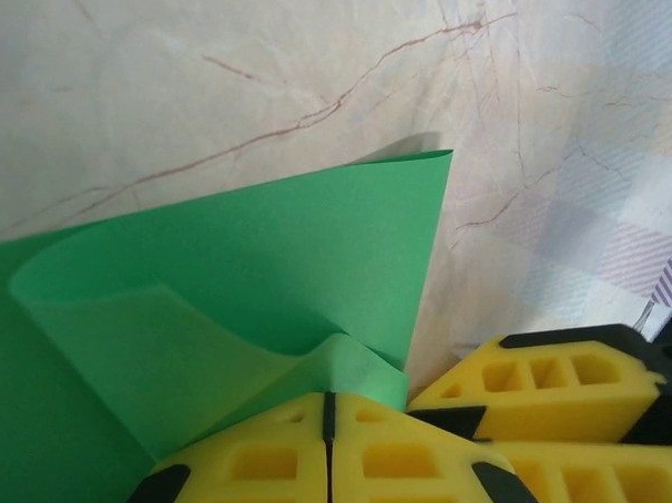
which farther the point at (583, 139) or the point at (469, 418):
The point at (583, 139).
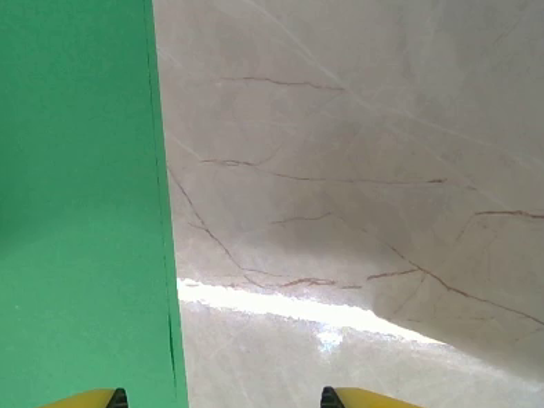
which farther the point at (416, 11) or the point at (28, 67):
The point at (28, 67).
